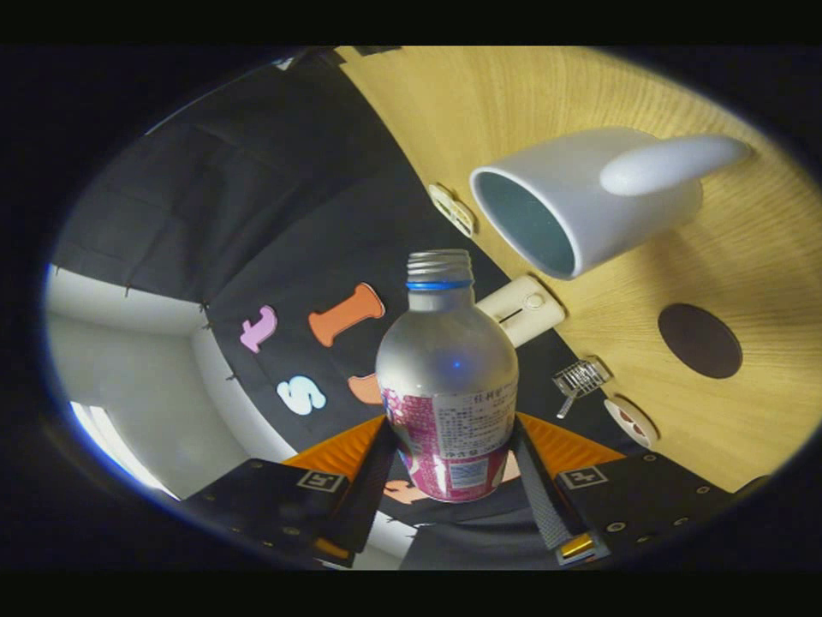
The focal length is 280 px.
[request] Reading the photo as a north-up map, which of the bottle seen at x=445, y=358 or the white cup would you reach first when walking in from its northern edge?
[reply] The white cup
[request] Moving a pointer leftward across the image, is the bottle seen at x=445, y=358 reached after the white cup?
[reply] Yes
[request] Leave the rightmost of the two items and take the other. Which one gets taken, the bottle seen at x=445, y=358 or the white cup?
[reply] The bottle
